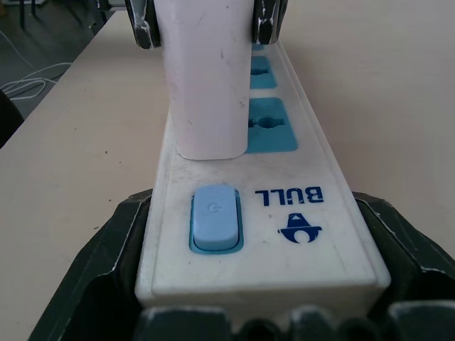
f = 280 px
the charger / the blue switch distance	0.04 m
